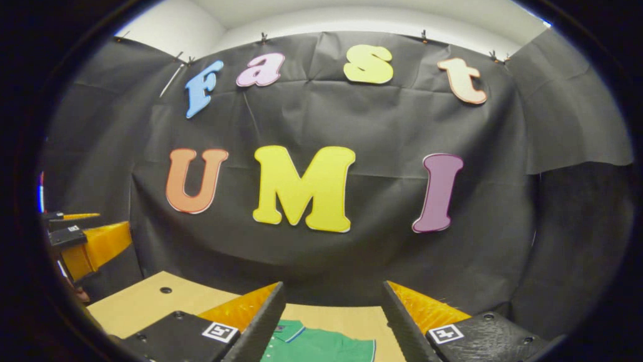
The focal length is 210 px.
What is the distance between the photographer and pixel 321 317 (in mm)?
512

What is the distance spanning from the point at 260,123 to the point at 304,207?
1.188 feet

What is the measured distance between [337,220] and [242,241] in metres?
0.334

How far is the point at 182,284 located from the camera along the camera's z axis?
56.5 centimetres

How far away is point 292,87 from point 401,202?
58.3 cm

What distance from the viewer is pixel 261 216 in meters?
0.641

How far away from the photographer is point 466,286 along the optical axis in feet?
1.754

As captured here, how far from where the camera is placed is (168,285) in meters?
0.521

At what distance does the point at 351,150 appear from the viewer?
631mm

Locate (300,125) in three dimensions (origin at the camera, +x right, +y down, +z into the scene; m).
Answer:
(-0.068, -0.211, 0.653)

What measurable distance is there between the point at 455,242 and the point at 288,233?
0.577 meters

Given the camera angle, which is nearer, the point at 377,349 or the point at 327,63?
the point at 377,349

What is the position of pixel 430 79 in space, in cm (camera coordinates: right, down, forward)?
(38.5, -44.4, 59.6)

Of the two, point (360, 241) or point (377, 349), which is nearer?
point (377, 349)

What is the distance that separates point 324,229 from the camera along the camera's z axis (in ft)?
2.050

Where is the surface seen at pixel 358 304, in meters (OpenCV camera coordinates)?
(0.130, 0.489, 0.597)

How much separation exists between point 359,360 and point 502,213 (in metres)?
0.735

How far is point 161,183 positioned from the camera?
67.1 cm

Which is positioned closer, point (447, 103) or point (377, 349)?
point (377, 349)

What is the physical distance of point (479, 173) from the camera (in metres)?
0.567

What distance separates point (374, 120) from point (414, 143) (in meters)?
0.155
